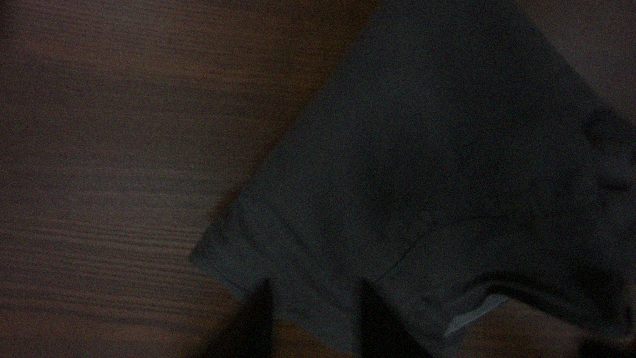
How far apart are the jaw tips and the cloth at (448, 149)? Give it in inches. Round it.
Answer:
About 7 inches
